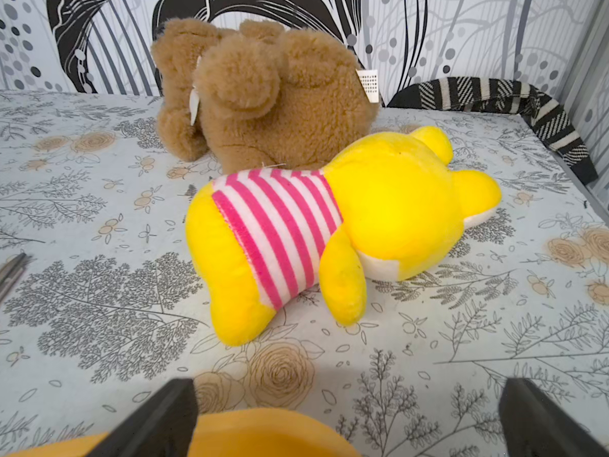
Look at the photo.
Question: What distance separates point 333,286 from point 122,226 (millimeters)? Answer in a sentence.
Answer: Point 122,226 lies at a distance from point 333,286 of about 200 millimeters.

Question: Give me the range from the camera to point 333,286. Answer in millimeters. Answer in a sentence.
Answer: The estimated depth of point 333,286 from the camera is 182 millimeters.

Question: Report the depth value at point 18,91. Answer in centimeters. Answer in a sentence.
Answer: Point 18,91 has a depth from the camera of 48.3 centimeters.

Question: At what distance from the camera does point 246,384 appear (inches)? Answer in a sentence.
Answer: The distance between the lens and point 246,384 is 8.0 inches.

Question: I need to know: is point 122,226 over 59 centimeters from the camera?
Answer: No.

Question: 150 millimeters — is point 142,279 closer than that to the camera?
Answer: No.

